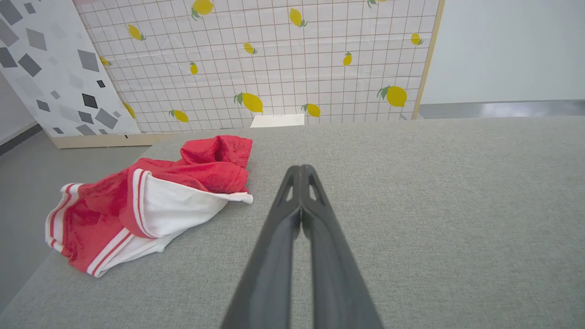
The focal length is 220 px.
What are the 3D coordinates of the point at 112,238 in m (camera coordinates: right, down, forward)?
(-0.203, 0.094, 0.244)

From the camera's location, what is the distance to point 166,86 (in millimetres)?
918

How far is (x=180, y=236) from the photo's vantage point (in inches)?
9.97

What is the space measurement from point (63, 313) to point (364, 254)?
0.984 feet

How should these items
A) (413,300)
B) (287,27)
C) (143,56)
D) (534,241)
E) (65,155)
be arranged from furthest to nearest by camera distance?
1. (65,155)
2. (143,56)
3. (287,27)
4. (534,241)
5. (413,300)

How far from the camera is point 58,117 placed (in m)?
1.04

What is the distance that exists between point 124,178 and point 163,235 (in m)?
0.07

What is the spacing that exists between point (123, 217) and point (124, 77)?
92.5 centimetres

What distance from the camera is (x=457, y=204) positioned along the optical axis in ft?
0.82

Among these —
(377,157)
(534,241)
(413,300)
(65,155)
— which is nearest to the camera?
(413,300)

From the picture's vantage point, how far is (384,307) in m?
0.18

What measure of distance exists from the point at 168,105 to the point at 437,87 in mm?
1248

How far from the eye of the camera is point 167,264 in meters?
0.23

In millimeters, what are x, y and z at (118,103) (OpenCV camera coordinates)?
(-777, -232, 975)

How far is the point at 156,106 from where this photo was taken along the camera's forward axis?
38.55 inches

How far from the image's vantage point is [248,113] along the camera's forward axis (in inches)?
38.48

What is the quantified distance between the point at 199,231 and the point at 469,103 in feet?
4.41

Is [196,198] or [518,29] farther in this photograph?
[518,29]

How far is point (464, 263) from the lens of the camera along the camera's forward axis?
0.652ft

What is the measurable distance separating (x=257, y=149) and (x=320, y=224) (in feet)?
1.03

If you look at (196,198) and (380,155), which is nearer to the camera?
(196,198)

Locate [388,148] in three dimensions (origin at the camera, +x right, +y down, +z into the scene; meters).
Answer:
(0.151, -0.012, 0.350)

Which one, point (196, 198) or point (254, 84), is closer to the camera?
point (196, 198)
